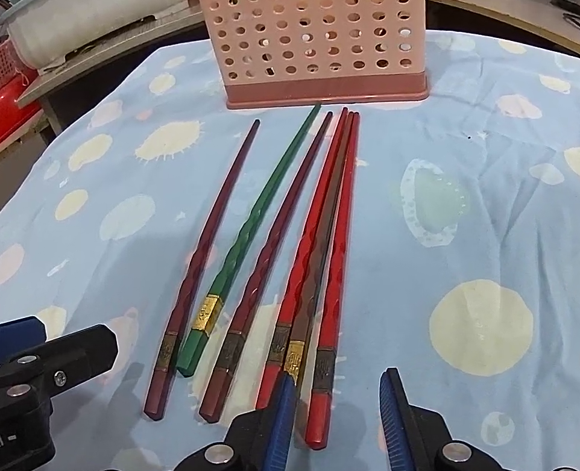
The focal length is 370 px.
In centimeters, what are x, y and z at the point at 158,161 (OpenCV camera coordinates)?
(-10.8, -6.3, 29.1)

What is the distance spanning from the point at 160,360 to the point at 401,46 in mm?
277

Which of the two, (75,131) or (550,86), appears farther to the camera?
(75,131)

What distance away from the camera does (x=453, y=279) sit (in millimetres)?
158

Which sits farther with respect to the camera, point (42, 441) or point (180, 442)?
point (180, 442)

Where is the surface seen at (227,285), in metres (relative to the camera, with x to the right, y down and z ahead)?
(-0.030, 0.023, 0.179)

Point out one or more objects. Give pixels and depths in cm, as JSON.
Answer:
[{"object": "spotted blue cloth", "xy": [547, 223], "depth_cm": 16.6}, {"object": "perforated pink plastic caddy", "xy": [315, 27], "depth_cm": 26.4}, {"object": "red chopstick", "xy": [330, 308], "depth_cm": 15.7}]

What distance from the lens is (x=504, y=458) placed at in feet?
0.321

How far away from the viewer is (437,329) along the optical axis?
14.2cm

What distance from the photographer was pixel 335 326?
0.495ft

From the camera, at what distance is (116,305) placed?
188 mm

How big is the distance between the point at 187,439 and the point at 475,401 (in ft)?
0.373

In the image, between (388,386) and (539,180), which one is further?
(539,180)

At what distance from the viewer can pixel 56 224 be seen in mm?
265

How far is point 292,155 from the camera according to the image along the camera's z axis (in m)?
0.251

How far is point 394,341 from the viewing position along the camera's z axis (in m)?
0.143

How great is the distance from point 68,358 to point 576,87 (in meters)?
0.439

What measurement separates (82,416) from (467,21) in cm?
79.6
